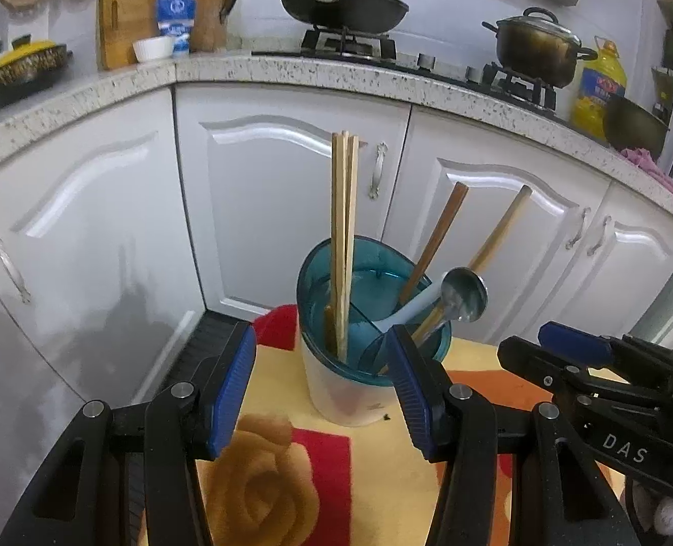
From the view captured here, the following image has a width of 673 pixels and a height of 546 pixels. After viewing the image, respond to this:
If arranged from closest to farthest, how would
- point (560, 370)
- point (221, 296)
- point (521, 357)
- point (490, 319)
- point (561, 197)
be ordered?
point (560, 370)
point (521, 357)
point (561, 197)
point (490, 319)
point (221, 296)

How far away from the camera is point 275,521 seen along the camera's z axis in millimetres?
195

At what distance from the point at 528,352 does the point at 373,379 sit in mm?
98

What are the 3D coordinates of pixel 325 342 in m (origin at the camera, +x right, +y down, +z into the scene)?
(-0.009, 0.058, 0.258)

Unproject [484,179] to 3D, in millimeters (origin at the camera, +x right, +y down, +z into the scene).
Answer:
(268, -164, 500)

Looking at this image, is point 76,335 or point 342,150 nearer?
point 342,150

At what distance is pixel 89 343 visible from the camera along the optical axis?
0.409m

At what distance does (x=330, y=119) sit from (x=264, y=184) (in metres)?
0.189

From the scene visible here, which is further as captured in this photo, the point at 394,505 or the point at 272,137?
the point at 272,137

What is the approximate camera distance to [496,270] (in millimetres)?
619

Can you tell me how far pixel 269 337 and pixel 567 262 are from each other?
2.096ft

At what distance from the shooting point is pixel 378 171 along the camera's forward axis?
1.675 feet

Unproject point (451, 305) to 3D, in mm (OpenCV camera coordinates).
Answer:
(85, 24, 219)

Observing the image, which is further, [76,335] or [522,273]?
[522,273]

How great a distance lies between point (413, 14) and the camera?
71.2 centimetres

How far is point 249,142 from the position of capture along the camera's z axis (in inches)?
20.92

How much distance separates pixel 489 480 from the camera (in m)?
0.051

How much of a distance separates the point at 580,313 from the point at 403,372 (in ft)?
2.762

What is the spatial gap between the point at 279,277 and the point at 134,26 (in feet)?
2.516

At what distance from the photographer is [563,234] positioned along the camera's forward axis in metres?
0.525

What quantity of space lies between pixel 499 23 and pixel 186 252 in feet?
3.228

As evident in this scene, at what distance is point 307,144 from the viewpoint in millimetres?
519

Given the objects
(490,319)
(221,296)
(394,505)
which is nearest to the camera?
(394,505)
